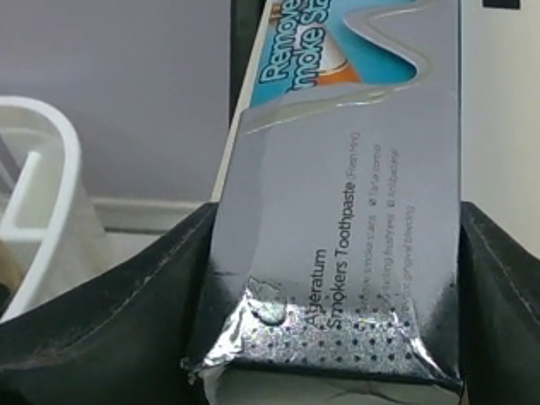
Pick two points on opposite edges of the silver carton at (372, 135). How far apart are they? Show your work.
Physical span: about 4.4 cm
Edges: (236, 135), (458, 135)
Apparent span = 458 - 236 = 222 px
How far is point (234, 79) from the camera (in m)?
0.276
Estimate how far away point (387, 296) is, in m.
0.110
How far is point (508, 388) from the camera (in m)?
0.092
